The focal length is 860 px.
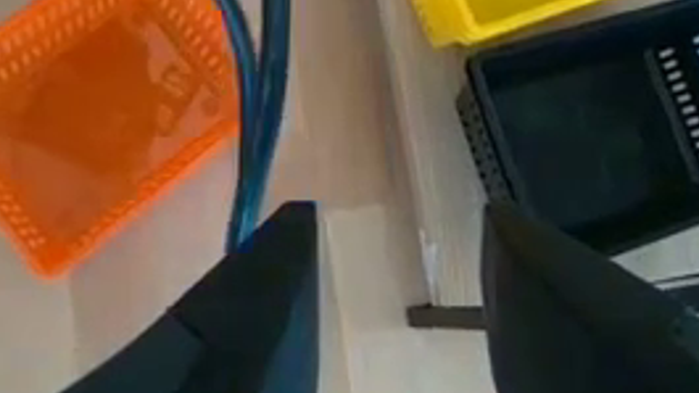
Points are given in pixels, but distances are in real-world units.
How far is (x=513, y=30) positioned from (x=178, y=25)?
187mm

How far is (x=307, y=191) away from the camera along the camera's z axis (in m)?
0.492

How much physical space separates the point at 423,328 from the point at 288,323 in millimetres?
421

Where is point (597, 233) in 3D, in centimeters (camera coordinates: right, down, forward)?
(13.3, 1.9, 47.3)

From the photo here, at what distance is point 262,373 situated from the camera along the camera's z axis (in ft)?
0.220

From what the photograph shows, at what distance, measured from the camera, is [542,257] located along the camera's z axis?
0.089 meters

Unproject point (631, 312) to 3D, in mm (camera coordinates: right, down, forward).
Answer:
(25, 10, 77)

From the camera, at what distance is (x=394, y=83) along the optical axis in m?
0.480

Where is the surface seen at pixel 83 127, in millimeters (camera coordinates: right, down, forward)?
(-147, -38, 458)

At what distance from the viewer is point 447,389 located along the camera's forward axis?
50.0cm

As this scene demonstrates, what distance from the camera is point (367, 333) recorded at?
0.491 m

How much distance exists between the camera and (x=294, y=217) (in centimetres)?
9.8

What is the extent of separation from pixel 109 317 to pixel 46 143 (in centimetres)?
9.9

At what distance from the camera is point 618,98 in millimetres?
497

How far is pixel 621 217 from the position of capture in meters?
0.486
